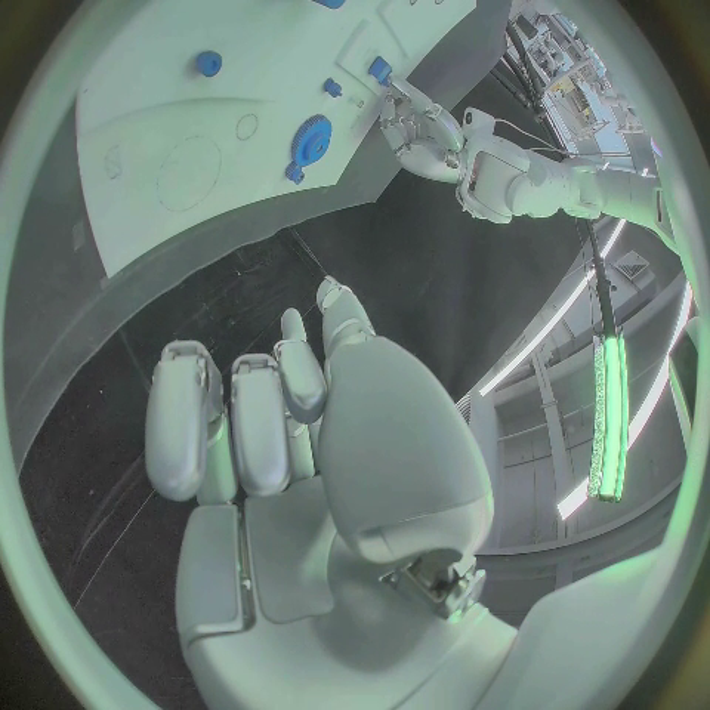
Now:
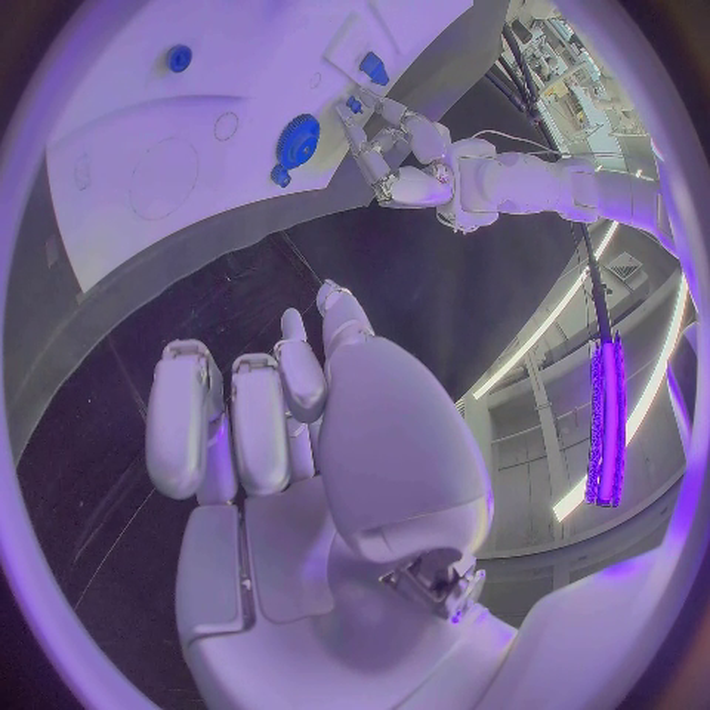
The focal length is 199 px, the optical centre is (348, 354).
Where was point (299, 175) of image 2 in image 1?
[312, 172]
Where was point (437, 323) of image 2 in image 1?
[443, 318]
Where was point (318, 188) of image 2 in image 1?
[329, 185]
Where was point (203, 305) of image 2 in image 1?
[214, 299]
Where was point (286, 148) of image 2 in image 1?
[300, 147]
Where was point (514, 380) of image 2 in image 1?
[520, 378]
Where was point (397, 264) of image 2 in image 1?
[404, 259]
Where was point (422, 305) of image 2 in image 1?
[429, 300]
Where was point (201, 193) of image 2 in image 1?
[223, 187]
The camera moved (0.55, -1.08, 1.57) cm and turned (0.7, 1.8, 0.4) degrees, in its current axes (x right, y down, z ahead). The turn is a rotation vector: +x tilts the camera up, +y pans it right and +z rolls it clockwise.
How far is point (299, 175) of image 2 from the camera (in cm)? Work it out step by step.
Same point in image 1: (312, 172)
Lens distortion: too large to triangulate
Depth by eye ≈ 25.4 cm
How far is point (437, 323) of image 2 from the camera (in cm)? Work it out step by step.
Same point in image 1: (443, 318)
Lens distortion: too large to triangulate
Depth by eye ≈ 92.7 cm
